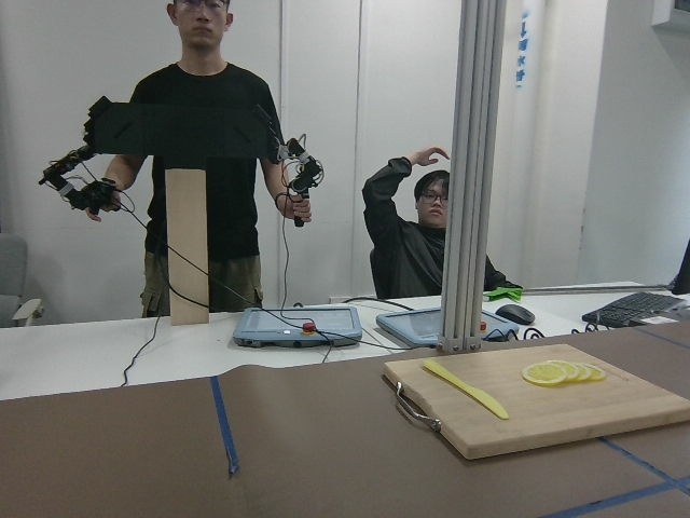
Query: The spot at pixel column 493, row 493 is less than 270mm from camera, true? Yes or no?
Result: no
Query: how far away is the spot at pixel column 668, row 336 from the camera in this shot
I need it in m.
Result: 0.938m
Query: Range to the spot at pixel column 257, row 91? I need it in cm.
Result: 165.2cm
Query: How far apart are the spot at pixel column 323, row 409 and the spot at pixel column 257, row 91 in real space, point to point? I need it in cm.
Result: 129.4cm
